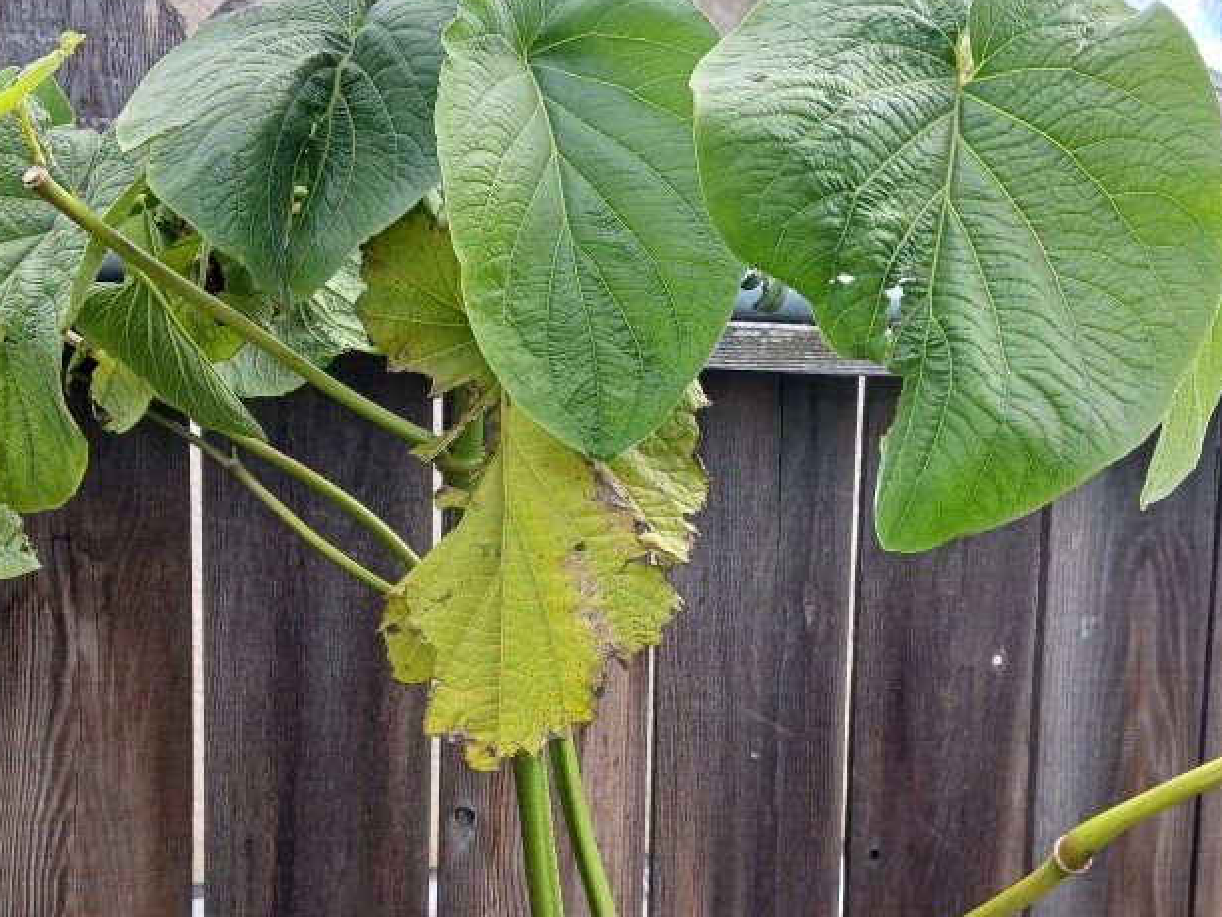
(1) the yellowing leaf located at (526, 600), width
In cm, please.
Solution: 16.1
(2) The green plant stem located at (222, 310) — depth in cm?
Solution: 97.3
(3) What's the end-to-end length of the green plant stem located at (222, 310) in cm?
Solution: 24.1
(4) Please tell me the depth of the yellowing leaf located at (526, 600) as seen from the camera. In cm, please.
Solution: 98.9
